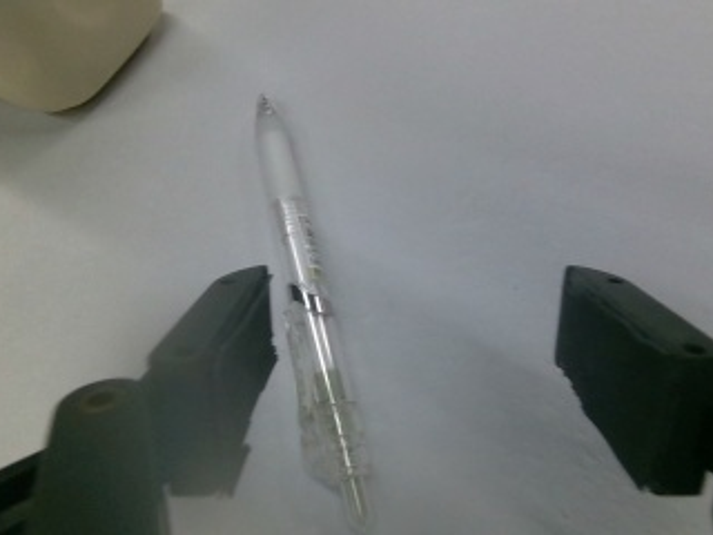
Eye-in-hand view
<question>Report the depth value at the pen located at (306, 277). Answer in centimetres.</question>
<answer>about 15.2 cm</answer>
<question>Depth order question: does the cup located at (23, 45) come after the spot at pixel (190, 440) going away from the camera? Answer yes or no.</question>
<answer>yes</answer>
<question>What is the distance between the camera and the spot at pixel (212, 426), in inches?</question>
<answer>about 2.7 in</answer>
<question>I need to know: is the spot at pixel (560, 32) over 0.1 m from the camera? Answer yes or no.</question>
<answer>yes</answer>
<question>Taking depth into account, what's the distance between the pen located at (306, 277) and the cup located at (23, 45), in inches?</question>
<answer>about 5.0 in</answer>
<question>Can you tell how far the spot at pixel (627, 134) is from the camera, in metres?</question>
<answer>about 0.159 m</answer>
